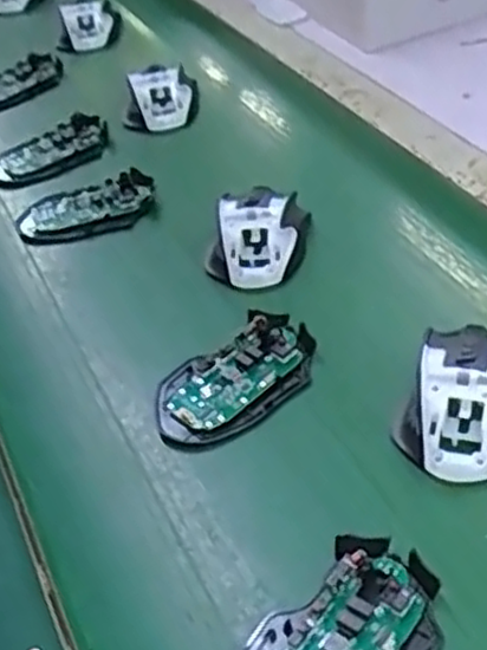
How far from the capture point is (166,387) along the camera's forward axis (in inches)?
21.38

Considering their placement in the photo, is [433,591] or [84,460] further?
[84,460]

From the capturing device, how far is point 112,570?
452mm

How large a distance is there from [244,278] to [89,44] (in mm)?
508

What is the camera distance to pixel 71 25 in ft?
3.18

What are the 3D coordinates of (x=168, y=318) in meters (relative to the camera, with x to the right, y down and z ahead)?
(-0.059, -0.005, 0.662)

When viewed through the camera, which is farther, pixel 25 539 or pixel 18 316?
pixel 18 316

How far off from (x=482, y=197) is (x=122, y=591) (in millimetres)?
420

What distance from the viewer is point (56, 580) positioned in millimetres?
456

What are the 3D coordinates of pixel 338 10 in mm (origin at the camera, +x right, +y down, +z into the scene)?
(108, -355, 944)

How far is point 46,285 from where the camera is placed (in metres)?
0.66

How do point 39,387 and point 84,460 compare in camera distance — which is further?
point 39,387

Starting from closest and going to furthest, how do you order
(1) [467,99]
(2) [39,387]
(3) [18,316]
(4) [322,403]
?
(4) [322,403] → (2) [39,387] → (3) [18,316] → (1) [467,99]

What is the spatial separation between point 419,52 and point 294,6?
17.2 centimetres

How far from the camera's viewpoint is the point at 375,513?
441mm

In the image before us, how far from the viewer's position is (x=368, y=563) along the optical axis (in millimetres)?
416

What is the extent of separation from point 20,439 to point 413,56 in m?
0.60

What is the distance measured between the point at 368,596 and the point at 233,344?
0.667ft

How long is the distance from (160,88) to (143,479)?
1.557 feet

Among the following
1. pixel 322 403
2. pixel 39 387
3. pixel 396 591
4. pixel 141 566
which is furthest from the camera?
pixel 39 387

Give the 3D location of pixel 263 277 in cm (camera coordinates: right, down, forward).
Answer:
(1.5, -3.5, 62.1)

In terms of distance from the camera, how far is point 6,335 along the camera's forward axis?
62.8 centimetres

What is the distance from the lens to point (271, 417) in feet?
1.69
